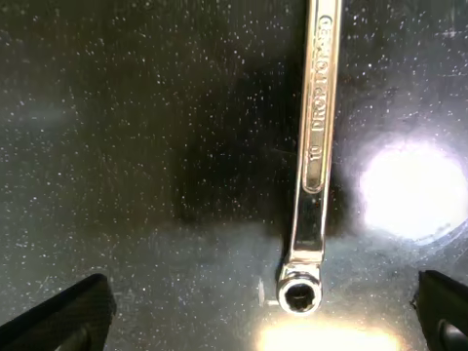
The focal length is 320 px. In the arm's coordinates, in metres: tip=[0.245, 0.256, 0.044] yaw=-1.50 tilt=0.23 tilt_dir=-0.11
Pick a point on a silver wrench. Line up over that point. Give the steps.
Silver wrench: pixel (298, 286)
Where the gripper would land: (259, 243)
Error right in the image ≈ 0.016 m
Error up in the image ≈ -0.015 m
Image right, in the arm's axes = (cos(yaw), sin(yaw)) = (cos(-1.50), sin(-1.50)) = (0.071, -0.997)
Image up, in the arm's axes = (-sin(yaw), cos(yaw)) = (0.997, 0.071)
Move = error right * image right + error up * image up = 0.016 * (0.071, -0.997) + (-0.015) * (0.997, 0.071) = (-0.014, -0.017) m
Goal = tip + move = (0.245, 0.256) + (-0.014, -0.017) = (0.231, 0.239) m
Distance to move = sqrt((-0.014)^2 + (-0.017)^2) = 0.022 m
Lined up before moving (within 0.02 m)? 0.022 >= 0.02, so no
